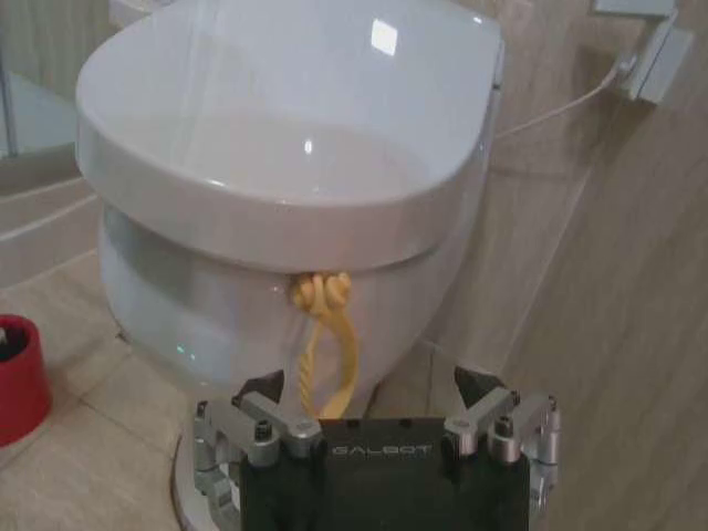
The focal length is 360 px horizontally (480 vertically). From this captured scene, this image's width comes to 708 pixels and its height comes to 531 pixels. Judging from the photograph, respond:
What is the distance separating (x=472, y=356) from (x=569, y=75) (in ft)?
1.644

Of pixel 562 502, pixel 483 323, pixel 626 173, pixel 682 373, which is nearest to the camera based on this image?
pixel 682 373

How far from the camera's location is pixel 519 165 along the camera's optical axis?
0.760 m

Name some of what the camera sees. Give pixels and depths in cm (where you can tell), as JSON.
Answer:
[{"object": "lid", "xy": [299, 100]}, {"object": "cup", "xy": [20, 377], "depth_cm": 47.2}, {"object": "yellow tie", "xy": [321, 332]}]

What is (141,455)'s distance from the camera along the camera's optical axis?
0.516 m

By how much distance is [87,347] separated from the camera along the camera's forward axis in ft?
2.024

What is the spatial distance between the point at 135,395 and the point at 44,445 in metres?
0.119

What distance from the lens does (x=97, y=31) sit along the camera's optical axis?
803mm

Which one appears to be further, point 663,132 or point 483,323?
point 483,323

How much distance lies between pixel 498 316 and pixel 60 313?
0.894m

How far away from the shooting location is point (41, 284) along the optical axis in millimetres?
681

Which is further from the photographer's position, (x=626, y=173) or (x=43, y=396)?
(x=626, y=173)

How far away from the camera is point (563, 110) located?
2.338 ft

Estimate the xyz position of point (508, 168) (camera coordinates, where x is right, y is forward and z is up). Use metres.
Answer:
(0.322, 0.770, 0.163)

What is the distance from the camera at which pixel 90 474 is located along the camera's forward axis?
47.4 cm

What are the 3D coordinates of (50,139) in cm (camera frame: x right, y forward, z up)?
(-67.5, 77.2, 21.2)

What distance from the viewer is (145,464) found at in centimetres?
50.7

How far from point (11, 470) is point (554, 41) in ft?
3.345
